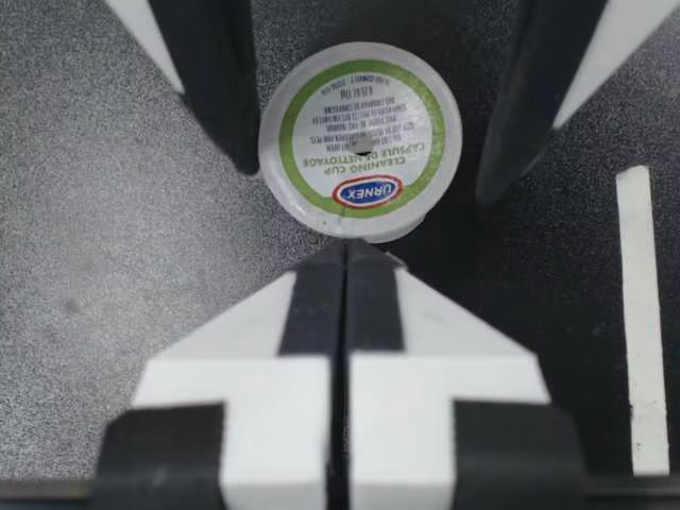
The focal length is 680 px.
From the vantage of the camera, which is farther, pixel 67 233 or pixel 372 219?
pixel 67 233

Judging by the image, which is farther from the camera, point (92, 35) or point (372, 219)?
point (92, 35)

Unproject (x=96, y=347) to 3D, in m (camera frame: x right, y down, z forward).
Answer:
(-0.075, 0.026, 0.210)

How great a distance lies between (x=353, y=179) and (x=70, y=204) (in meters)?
0.107

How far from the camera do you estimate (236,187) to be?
0.215 m

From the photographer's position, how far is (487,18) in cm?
21.4

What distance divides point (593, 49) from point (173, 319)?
0.146 metres

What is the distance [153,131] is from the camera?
222 millimetres

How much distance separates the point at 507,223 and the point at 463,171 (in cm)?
2.1

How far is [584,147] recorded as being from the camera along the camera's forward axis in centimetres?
20.2

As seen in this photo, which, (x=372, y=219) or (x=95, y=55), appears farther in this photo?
(x=95, y=55)

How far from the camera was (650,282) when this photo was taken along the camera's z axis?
0.192 meters

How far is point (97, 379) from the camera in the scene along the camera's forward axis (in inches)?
8.21

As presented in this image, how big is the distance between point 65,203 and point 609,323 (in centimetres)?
17.3

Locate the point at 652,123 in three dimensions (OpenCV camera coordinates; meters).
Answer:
(0.094, -0.042, 0.200)

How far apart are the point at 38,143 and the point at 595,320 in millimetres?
186

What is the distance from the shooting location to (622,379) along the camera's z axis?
0.187m

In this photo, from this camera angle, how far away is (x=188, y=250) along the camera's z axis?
0.213 metres

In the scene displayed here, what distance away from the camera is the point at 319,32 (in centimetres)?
22.1

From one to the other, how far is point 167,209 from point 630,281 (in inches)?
5.57

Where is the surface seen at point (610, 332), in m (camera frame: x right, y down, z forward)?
(0.077, 0.019, 0.190)
